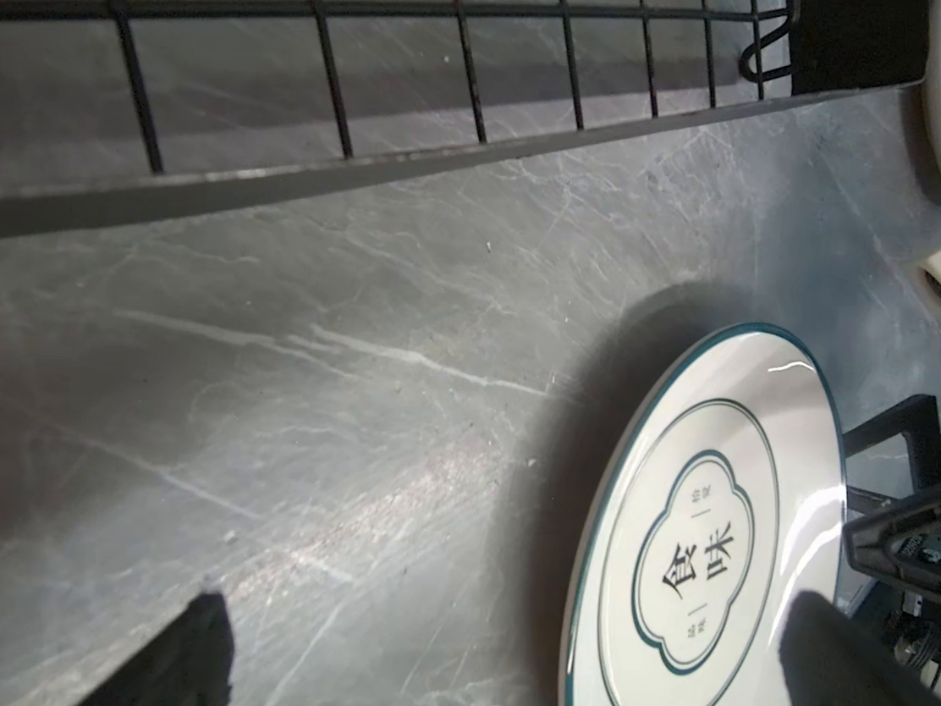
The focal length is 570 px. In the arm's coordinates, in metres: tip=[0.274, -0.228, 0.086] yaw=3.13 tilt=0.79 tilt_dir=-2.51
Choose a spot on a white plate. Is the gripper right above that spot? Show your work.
White plate: at (715, 517)
Where the gripper would land: (345, 499)
Offset right in the picture ≈ 0.168 m
Offset up in the picture ≈ -0.045 m
Picture right, in the arm's axes = (cos(yaw), sin(yaw)) = (cos(3.13), sin(3.13)) = (-1.000, 0.012)
Picture up, in the arm's axes = (-sin(yaw), cos(yaw)) = (-0.012, -1.000)
Move = offset right × picture right + offset up × picture up = 0.168 × (-1.000, 0.012) + (-0.045) × (-0.012, -1.000) = (-0.167, 0.047) m
New position = tip + move = (0.274, -0.228) + (-0.167, 0.047) = (0.107, -0.181) m
Distance to move = √((-0.167)² + 0.047²) = 0.173 m
Lined up (within 0.02 m)? 0.173 ≥ 0.02, so no
